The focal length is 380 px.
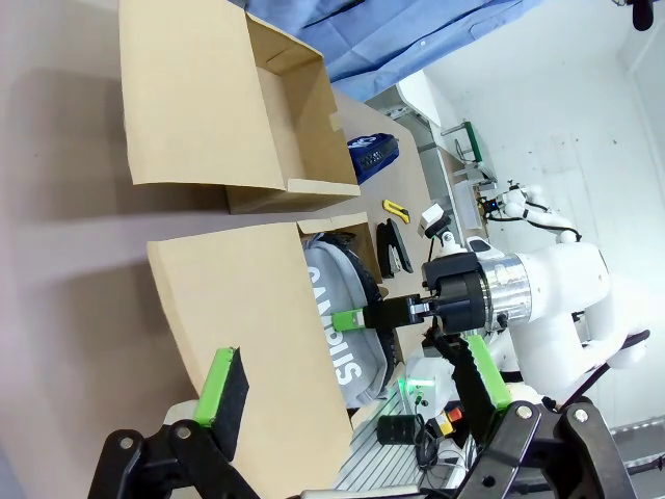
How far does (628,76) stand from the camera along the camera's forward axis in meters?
2.220

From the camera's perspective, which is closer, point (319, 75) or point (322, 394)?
point (322, 394)

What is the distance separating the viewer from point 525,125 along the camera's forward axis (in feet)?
9.010

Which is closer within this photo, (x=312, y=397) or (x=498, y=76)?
(x=312, y=397)

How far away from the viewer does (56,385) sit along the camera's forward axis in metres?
0.226

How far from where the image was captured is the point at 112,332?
0.282 meters

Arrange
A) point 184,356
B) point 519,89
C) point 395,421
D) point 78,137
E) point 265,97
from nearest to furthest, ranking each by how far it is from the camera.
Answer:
1. point 184,356
2. point 78,137
3. point 265,97
4. point 395,421
5. point 519,89

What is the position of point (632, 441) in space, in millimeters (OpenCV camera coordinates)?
(2818, 1749, 2401)

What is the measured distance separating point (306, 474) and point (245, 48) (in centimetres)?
43.2

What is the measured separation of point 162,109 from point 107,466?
0.817ft

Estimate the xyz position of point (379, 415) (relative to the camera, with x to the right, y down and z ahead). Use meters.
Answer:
(0.122, 0.411, 0.905)

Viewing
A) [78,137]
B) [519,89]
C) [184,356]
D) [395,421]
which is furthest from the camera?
[519,89]

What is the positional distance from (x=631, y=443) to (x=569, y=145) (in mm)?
2796

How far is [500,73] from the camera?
8.943ft

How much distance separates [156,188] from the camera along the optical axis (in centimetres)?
35.0

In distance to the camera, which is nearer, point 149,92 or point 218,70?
point 149,92

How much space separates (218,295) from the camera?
257 mm

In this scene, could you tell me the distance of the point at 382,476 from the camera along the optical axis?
848 millimetres

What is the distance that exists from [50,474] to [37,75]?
1.120ft

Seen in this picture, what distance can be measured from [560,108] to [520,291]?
119.70 inches

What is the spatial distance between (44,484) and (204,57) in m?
0.391

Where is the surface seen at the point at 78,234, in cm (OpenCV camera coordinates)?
(-21.6, -1.8, 27.0)

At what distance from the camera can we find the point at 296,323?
34.0 cm
